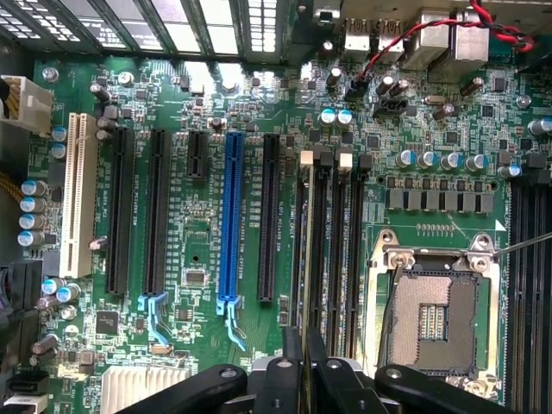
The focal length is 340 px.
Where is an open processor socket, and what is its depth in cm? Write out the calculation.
Position in the image: (430, 320)
Endpoints: (365, 308), (498, 316)
Apparent size = sqrt((498 - 365)**2 + (316 - 308)**2) = 133 px
Physical size ~ 7.8 cm
Distance = focal length * physical size / apparent size = 340 * 7.8 / 133 = 19.9 cm
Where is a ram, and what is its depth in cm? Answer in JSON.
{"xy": [303, 250], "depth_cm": 19.2}
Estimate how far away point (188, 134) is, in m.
0.19
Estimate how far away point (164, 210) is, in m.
0.19
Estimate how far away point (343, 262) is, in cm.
19.1
